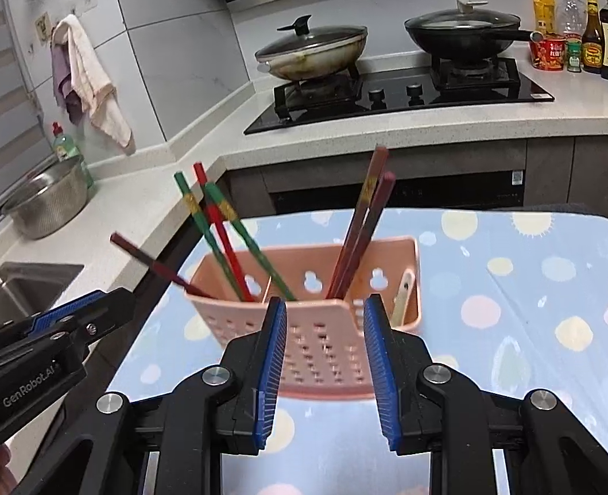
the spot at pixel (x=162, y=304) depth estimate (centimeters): 50
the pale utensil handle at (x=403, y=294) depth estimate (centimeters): 29
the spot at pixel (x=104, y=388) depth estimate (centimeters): 44
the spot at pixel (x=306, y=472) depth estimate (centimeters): 27
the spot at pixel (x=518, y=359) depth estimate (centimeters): 30
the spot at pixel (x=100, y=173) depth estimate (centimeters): 90
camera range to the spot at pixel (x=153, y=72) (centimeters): 73
